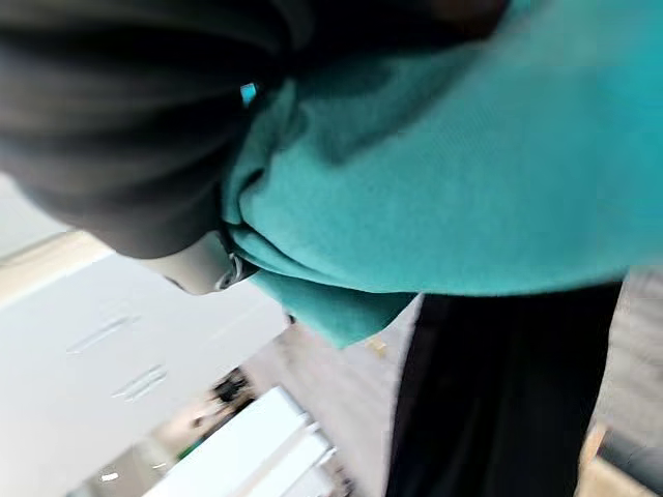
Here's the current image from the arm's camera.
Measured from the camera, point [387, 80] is 7.7 centimeters away.
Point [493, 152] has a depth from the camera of 7.7 centimeters.
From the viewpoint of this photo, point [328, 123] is 8.0 centimeters away.
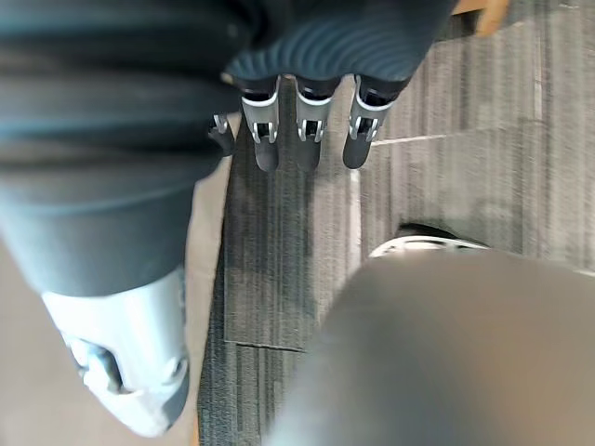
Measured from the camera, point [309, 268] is 60.9 centimeters away.
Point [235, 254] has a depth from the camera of 66.0 centimeters.
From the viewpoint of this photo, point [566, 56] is 47.7 centimeters away.
